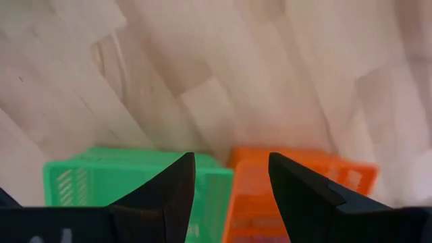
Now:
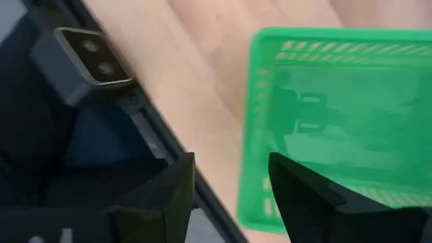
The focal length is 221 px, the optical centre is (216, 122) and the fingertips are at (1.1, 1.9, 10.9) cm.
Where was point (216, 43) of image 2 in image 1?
[44, 133]
